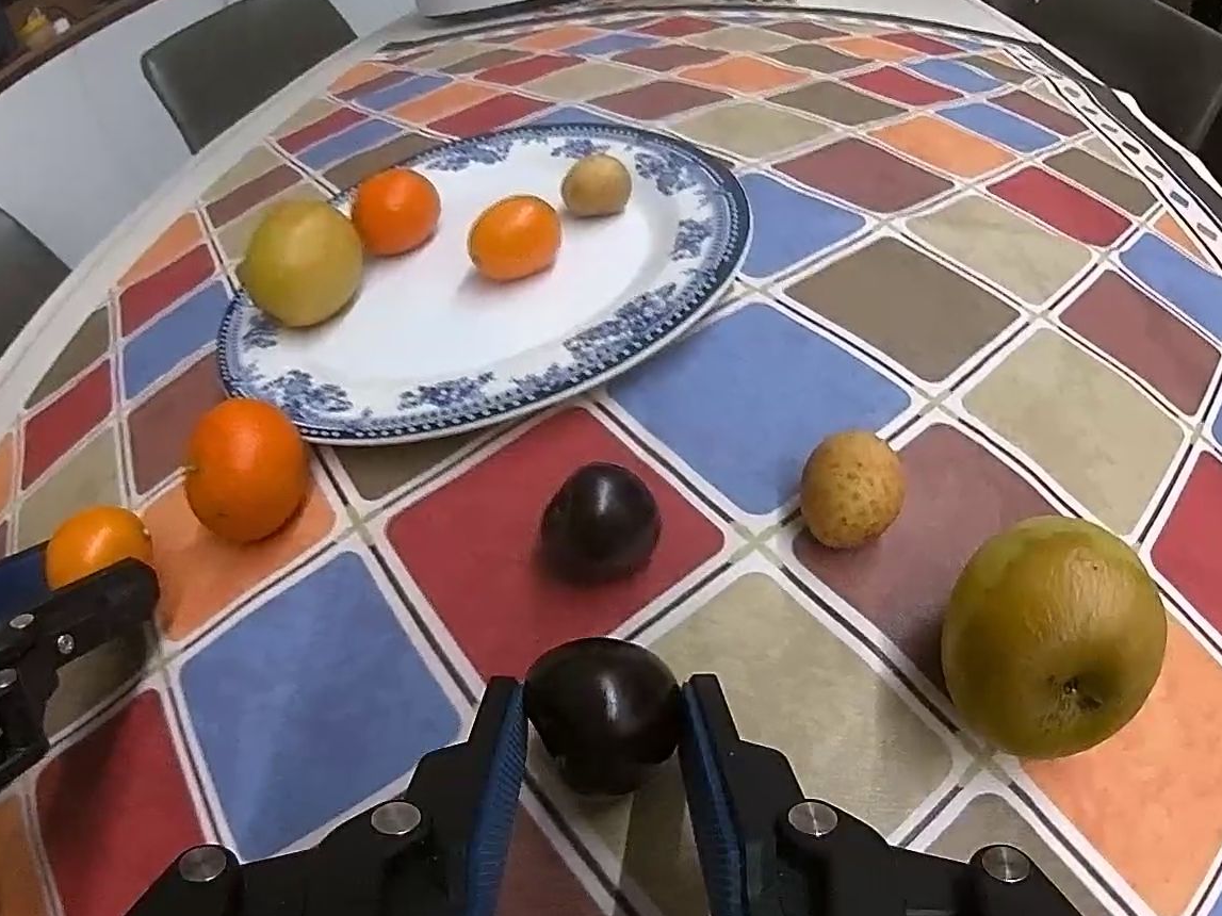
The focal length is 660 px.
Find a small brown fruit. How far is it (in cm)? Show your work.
Pixel: (853, 487)
Edge pixels: (852, 429), (852, 550)
Size in pixels = 550 - 429 = 121 px
True size: about 2.8 cm
Depth = focal length * true size / size in pixels = 660 * 2.8 / 121 = 15.3 cm
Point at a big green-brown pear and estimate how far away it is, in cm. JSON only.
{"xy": [1053, 634], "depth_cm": 9.2}
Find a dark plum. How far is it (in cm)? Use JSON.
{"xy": [602, 707], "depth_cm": 10.6}
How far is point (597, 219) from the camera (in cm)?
24.9
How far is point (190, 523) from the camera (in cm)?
19.1
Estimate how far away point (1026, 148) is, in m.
0.28
